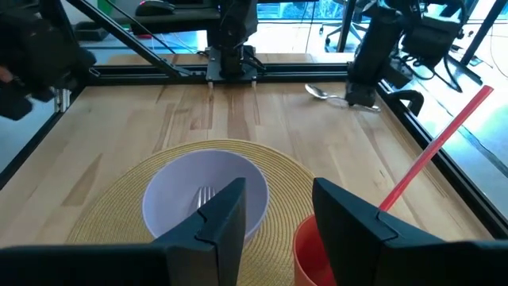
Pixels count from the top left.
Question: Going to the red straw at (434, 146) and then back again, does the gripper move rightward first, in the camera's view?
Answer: Yes.

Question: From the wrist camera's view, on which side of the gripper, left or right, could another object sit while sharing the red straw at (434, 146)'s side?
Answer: Right.

